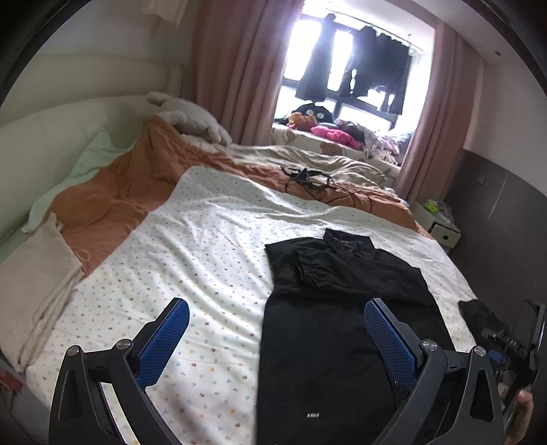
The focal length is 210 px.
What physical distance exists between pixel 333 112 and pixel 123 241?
2.45 metres

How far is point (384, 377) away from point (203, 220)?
624mm

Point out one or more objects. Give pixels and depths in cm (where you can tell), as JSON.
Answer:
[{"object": "folded beige cloth", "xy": [38, 274]}, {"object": "orange duvet", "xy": [113, 202], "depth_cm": 51.8}, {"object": "large black shirt", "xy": [342, 308], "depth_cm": 43.4}, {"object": "white nightstand", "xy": [441, 223], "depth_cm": 129.1}]

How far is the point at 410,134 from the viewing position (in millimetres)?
1609

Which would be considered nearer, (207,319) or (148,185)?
(207,319)

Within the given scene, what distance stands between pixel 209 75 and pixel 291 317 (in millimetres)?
1643

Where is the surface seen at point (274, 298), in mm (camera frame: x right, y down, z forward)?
(-2, 125, 418)

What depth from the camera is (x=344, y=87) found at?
1626 millimetres

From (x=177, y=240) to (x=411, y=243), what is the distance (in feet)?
2.92

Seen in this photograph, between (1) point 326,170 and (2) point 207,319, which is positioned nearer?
(2) point 207,319

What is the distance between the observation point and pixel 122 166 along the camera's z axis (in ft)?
2.25

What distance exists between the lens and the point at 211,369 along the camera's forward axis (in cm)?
27.2

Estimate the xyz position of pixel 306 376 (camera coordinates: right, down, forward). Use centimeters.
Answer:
(5.0, 22.4, 28.3)

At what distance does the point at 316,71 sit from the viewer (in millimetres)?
1395

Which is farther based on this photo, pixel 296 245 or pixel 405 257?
pixel 405 257

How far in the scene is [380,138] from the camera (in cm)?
156.1

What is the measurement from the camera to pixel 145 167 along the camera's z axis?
0.69 metres

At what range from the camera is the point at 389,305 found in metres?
0.46
